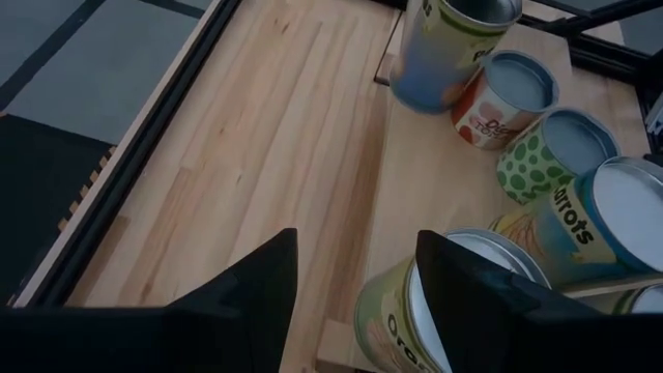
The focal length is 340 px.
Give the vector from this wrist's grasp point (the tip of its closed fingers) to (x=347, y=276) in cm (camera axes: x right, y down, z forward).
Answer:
(0.5, 7.8, 27.0)

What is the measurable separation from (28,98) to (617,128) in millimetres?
1841

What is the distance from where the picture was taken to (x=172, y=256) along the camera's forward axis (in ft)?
1.162

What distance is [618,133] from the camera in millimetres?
568

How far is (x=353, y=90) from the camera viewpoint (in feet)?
1.638

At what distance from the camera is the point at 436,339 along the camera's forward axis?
13.5cm

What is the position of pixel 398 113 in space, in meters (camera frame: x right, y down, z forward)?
(0.059, -0.070, 0.308)

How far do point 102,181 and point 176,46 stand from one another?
1399mm

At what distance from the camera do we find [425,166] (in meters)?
0.287

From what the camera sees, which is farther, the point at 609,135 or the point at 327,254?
the point at 327,254

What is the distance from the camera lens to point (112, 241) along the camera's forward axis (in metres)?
0.349

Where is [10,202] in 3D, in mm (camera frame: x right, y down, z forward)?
(-1081, 42, 1111)

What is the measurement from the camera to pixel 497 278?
7.2 centimetres

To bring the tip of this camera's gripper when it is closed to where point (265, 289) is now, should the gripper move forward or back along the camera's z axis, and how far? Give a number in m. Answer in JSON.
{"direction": "back", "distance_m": 0.042}

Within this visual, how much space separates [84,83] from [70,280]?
139.1 centimetres

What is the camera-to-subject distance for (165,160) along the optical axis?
40.1cm

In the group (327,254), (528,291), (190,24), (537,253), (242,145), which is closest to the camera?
(528,291)

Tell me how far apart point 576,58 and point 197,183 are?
70.1 centimetres

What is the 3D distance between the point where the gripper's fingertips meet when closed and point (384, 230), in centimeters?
14.8

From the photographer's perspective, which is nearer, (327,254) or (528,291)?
(528,291)

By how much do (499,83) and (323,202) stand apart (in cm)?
22.8

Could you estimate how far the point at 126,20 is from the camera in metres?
1.535

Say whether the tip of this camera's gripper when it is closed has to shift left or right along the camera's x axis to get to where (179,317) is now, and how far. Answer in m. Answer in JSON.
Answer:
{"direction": "left", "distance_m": 0.027}

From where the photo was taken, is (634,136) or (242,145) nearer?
(242,145)

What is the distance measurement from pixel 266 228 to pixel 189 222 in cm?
8.6

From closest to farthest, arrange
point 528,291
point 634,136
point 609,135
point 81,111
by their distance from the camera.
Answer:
point 528,291 → point 609,135 → point 634,136 → point 81,111

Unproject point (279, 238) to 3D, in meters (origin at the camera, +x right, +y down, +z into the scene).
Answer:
(-0.016, 0.014, 0.096)
